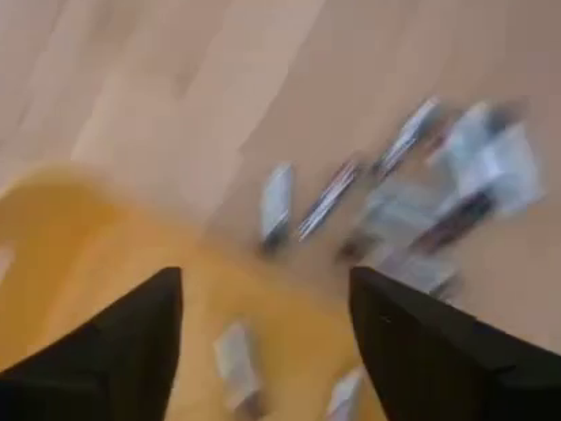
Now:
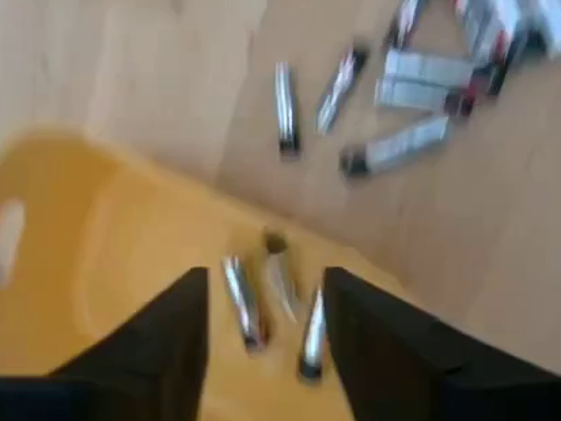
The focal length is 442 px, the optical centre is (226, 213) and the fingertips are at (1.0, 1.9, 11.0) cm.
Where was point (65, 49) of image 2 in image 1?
[54, 97]
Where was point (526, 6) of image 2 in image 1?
[486, 172]
